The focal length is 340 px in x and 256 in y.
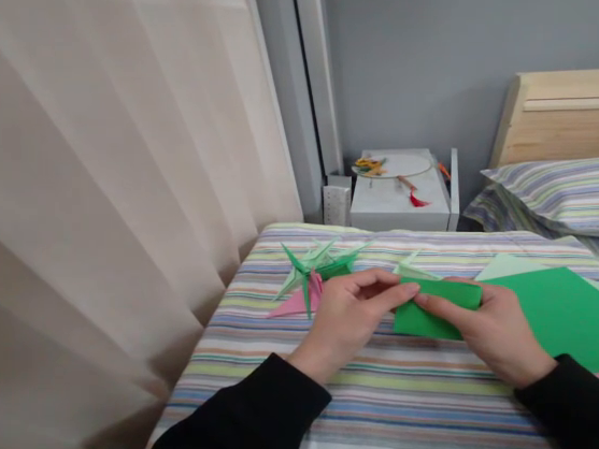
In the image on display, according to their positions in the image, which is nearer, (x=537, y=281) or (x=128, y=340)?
(x=128, y=340)

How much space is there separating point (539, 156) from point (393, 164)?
46.1 centimetres

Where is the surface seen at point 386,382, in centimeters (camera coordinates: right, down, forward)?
(8.6, 20.2, 33.4)

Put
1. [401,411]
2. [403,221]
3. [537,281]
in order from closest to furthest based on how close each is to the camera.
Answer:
[401,411], [537,281], [403,221]

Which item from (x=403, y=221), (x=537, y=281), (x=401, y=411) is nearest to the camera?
(x=401, y=411)

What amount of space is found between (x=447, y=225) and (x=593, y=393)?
0.566m

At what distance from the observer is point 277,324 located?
0.422 m

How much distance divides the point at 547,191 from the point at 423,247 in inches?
19.44

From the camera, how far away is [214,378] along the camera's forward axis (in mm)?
369

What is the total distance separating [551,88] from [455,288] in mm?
989

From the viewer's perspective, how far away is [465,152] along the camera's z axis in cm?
116.9

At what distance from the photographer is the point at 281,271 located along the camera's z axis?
0.497m

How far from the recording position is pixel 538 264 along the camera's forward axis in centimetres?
42.7

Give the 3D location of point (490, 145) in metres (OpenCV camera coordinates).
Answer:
(0.685, -0.378, 1.126)

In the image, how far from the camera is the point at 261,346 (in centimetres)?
39.9

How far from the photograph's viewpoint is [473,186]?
1238 millimetres

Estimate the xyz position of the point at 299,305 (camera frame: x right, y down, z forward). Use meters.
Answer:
(0.002, 0.133, 0.437)

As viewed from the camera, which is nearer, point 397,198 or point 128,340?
point 128,340

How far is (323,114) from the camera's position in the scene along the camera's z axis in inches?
34.73

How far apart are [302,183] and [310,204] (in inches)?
3.58

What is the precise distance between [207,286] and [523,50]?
1.313 m

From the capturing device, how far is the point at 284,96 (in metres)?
0.702
